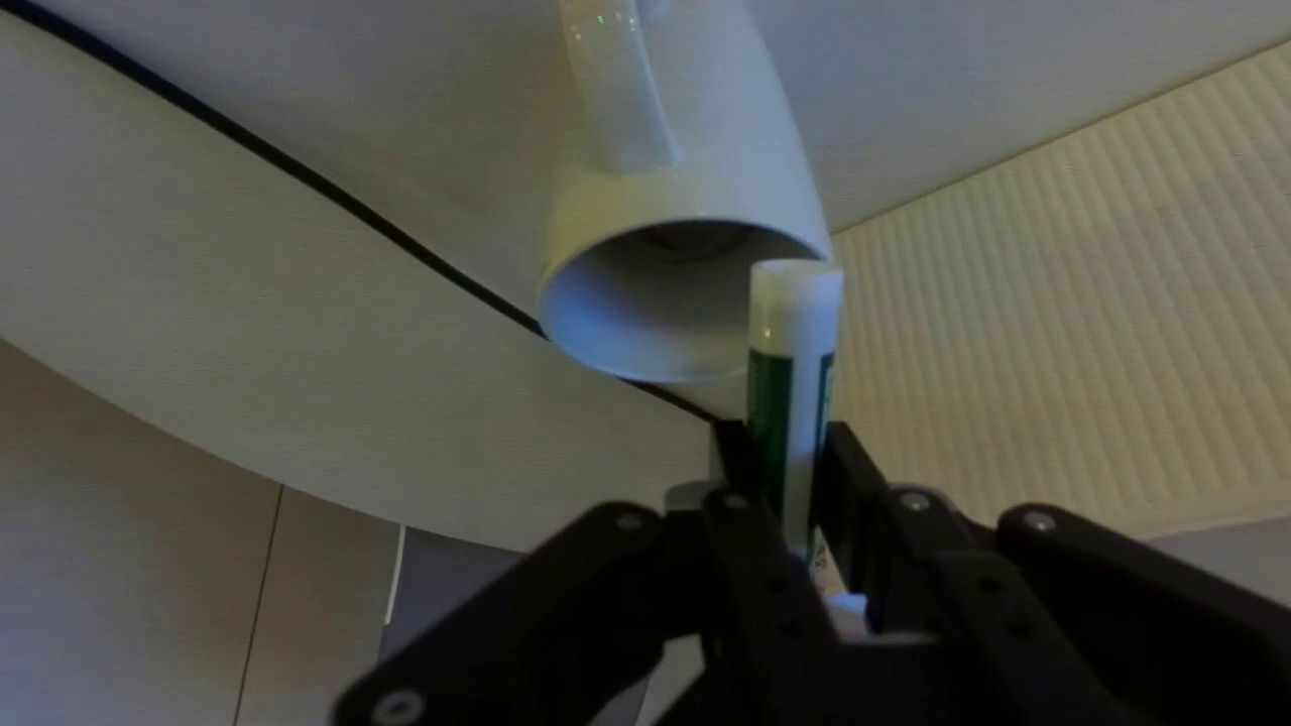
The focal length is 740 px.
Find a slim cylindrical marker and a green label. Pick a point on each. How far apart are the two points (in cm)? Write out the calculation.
Slim cylindrical marker: at (795, 290), depth ≈ 14.3 cm
Green label: at (769, 366), depth ≈ 14.6 cm
Offset across the image ≈ 1.5 cm
Depth offset = 14.6 − 14.3 = 0.3 cm
Straight-line distance = √(offset across the image² + depth offset²) = √(1.5² + 0.3²) = 1.5 cm
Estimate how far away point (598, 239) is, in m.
0.169
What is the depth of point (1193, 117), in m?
0.266
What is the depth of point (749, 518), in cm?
12.2
